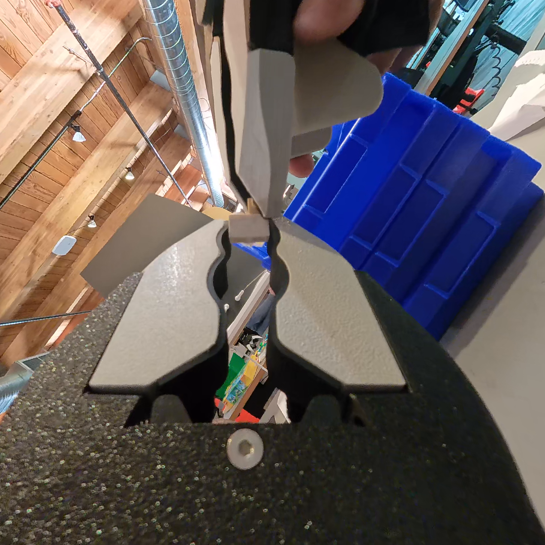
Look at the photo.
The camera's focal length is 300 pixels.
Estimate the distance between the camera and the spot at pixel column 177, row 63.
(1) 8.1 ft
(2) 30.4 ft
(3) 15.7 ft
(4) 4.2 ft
1
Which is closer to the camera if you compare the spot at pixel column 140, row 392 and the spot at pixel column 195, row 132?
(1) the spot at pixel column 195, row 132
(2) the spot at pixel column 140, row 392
2
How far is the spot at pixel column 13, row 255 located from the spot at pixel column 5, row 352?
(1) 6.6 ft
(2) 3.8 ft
1
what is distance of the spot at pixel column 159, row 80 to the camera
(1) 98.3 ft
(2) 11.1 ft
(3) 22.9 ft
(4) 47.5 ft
2
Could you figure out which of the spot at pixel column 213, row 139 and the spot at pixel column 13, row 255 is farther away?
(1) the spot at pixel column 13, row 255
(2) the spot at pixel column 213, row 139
2
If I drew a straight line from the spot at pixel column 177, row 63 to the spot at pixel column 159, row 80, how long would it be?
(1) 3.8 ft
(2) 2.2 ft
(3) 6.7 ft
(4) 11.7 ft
1
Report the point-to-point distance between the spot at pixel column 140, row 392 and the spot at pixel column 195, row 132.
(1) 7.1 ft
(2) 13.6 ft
2
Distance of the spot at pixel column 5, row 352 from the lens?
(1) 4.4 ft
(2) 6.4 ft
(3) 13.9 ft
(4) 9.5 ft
3
